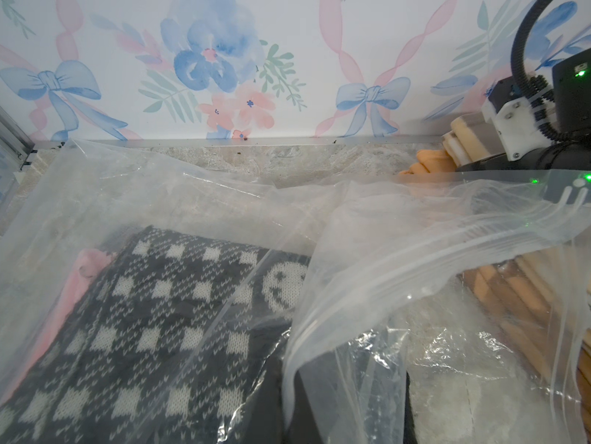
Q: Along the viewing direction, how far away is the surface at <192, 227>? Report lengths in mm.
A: about 389 mm
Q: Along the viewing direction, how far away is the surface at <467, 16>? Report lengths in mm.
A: about 416 mm
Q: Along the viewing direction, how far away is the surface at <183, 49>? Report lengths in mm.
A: about 388 mm
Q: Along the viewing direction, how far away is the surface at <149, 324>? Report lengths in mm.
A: about 212 mm
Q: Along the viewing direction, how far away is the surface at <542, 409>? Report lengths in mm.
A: about 322 mm
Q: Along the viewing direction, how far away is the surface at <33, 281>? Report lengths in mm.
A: about 323 mm
